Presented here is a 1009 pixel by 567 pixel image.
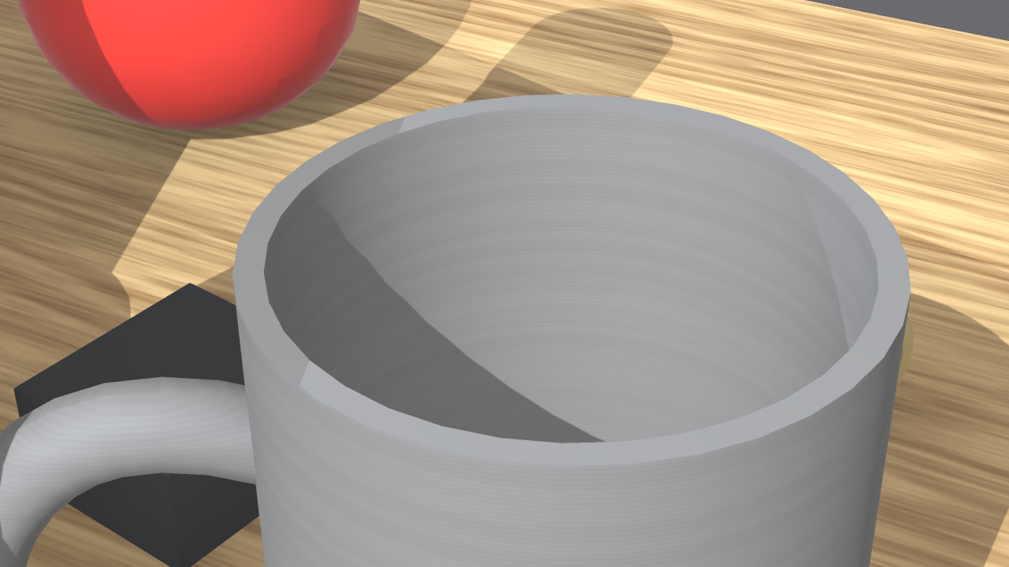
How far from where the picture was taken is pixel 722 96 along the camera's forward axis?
1.367 ft

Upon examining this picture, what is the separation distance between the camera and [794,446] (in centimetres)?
15.0

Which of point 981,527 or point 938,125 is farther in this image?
point 938,125

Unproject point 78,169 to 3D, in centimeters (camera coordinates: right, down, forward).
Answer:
(-9.5, -2.5, 38.9)

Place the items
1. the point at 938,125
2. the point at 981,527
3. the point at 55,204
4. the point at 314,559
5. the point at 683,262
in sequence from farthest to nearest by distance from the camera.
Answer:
the point at 938,125, the point at 55,204, the point at 981,527, the point at 683,262, the point at 314,559

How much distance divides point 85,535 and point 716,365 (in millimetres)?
129

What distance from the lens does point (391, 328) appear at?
0.204 m

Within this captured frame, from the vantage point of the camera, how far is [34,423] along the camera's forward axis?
6.83 inches

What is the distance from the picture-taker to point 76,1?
36.3cm

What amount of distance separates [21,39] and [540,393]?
270 millimetres

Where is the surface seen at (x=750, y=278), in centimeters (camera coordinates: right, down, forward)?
(2.8, -0.1, 19.8)

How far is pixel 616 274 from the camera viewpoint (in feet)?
0.681

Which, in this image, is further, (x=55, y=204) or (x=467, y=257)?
(x=55, y=204)

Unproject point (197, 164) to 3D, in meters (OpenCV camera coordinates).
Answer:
(-0.069, -0.027, 0.391)

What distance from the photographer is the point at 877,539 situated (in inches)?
11.29

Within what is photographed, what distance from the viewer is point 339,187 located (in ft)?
0.614

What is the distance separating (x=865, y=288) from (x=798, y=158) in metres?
0.018

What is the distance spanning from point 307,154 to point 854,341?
0.759 ft

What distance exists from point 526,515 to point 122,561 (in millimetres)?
153

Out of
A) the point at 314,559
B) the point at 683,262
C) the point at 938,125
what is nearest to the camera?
the point at 314,559

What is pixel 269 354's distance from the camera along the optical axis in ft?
0.515

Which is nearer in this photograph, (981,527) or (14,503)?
(14,503)

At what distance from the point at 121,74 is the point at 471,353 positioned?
183 mm
